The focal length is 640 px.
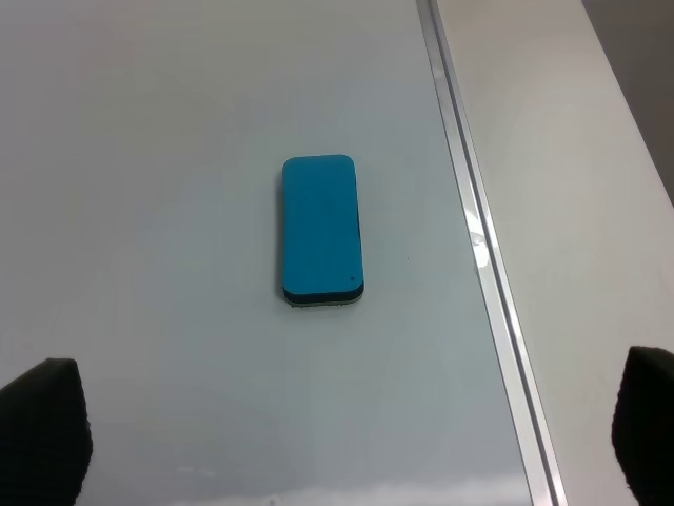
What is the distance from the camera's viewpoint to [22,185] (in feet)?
1.563

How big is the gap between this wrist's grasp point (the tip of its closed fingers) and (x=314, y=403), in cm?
26.7

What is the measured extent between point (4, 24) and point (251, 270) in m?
0.362

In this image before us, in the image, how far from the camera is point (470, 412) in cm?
37.7

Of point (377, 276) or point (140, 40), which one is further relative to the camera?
point (140, 40)

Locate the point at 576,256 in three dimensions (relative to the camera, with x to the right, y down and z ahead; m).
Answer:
(0.162, 0.002, 0.441)

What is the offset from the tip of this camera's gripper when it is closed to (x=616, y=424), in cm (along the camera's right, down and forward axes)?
(5.0, 0.2, 0.3)

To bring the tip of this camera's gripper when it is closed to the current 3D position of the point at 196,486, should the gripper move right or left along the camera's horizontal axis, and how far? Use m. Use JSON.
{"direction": "left", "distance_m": 0.081}

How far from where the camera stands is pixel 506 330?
0.409 metres

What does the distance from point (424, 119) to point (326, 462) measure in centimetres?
28.3

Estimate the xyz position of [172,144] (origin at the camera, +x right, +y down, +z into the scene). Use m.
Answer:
(-0.130, -0.084, 0.500)

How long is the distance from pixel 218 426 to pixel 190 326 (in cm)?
7.0

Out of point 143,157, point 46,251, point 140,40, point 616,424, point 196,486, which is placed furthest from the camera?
point 140,40

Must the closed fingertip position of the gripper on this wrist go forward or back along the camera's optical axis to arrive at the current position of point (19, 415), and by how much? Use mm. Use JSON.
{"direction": "back", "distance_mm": 25}

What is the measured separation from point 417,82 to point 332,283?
22.5 centimetres

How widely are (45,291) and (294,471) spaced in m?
0.204

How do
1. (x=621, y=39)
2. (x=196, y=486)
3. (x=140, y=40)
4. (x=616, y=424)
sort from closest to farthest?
(x=616, y=424), (x=196, y=486), (x=140, y=40), (x=621, y=39)

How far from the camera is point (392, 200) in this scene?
0.468 m

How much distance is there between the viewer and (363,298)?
42.1 cm

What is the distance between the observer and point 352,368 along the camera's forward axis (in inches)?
15.48

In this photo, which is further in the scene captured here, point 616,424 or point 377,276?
point 377,276

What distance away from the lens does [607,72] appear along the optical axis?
550 mm

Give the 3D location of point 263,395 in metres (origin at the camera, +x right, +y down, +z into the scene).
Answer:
(-0.045, 0.085, 0.383)

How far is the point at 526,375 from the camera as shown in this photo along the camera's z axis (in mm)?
391

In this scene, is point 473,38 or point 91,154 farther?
point 473,38

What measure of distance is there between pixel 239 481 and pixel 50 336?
15.5 centimetres

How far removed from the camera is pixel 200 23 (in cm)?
58.8
